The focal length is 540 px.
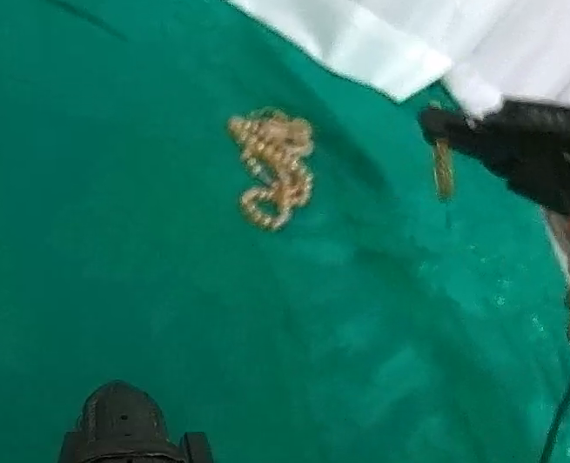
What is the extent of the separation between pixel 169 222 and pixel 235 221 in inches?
1.95

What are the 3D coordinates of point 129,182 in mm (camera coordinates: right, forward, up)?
(-87, 294, 29)

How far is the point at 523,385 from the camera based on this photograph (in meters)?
0.443

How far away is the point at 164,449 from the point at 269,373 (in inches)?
6.85

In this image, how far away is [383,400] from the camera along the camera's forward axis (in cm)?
30.3

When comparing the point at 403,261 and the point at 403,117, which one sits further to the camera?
the point at 403,117

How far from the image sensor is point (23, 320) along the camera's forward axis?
0.197 m

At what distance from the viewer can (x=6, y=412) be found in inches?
6.58

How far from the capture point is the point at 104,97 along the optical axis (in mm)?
336

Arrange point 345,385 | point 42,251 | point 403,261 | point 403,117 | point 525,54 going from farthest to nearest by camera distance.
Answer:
point 525,54 → point 403,117 → point 403,261 → point 345,385 → point 42,251

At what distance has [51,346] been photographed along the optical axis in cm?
19.8

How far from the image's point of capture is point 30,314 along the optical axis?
0.201m

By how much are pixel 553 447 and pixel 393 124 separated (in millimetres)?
399

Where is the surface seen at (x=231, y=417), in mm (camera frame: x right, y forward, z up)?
(-22, 231, -83)

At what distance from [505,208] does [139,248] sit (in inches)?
23.46

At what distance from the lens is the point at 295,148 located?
0.430 m

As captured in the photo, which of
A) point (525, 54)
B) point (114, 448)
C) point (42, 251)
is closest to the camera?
point (114, 448)

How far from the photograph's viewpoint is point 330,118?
51.9 cm

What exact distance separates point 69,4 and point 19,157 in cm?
21.3

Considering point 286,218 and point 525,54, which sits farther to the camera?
point 525,54

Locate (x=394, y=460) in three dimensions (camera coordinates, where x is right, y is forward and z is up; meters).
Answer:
(0.067, 0.277, -0.123)

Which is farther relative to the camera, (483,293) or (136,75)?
(483,293)

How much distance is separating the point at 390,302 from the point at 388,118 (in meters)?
0.337
